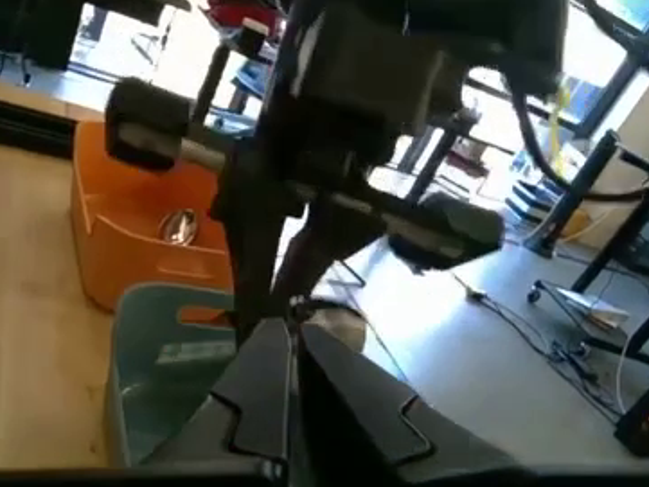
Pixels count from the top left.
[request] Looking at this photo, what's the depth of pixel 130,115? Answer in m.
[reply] 0.230 m.
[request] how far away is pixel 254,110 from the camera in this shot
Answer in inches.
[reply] 139.7 in.
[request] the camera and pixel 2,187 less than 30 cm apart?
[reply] No.
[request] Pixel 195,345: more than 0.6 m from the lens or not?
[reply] No.
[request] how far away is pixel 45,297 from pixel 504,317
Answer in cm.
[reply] 307.4 cm.
